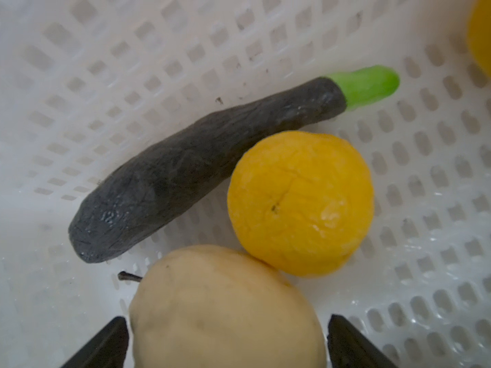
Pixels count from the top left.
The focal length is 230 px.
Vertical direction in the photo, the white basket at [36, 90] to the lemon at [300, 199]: down.
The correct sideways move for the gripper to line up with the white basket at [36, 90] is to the left.
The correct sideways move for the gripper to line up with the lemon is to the right.
